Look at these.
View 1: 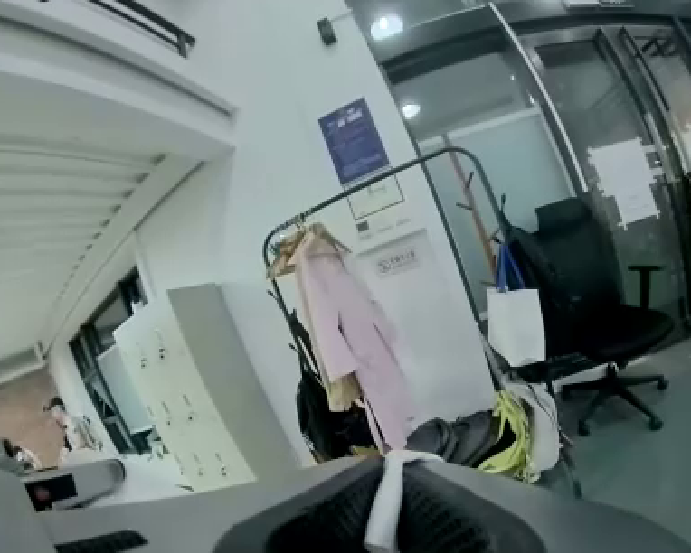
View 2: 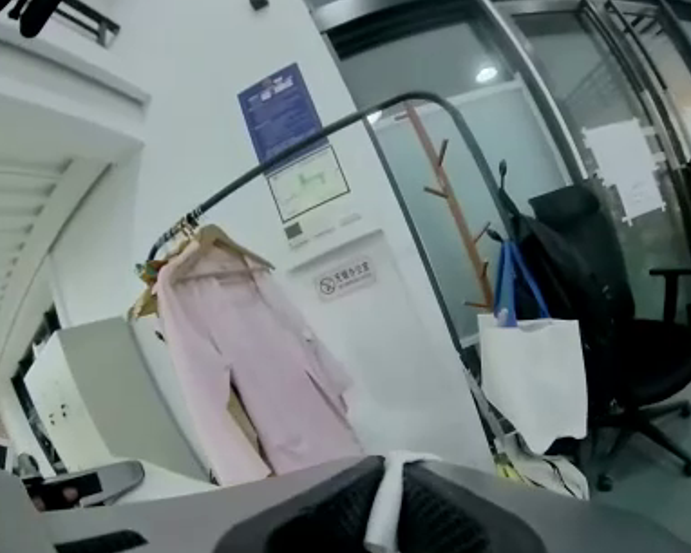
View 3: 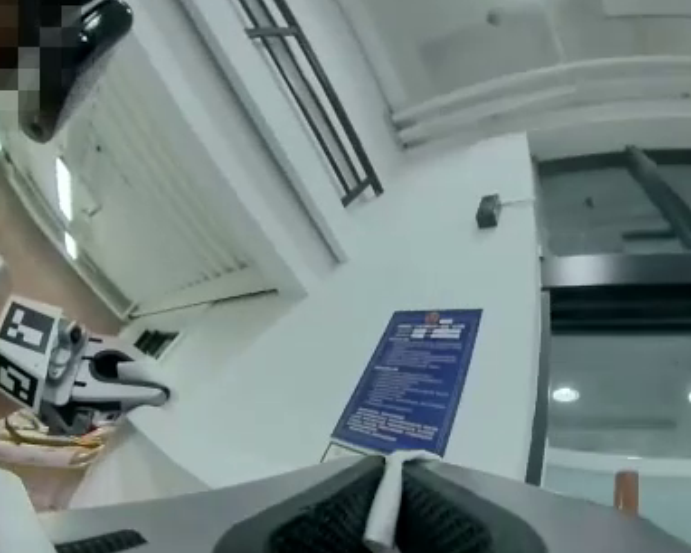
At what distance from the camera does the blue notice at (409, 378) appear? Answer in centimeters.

65 cm

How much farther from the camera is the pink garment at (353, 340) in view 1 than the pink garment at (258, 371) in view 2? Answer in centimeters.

42 cm

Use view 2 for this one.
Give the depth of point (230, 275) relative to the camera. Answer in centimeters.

78 cm

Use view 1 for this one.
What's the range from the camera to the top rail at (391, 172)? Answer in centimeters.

110 cm

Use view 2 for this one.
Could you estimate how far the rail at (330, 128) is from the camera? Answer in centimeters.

66 cm

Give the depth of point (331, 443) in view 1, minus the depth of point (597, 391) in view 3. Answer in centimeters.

53 cm

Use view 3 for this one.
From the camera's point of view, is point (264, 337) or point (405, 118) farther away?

Point (405, 118)

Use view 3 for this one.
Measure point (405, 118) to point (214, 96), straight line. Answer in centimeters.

244 cm

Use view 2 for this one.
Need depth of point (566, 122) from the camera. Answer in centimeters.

114 cm

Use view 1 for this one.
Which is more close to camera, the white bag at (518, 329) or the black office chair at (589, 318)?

The white bag

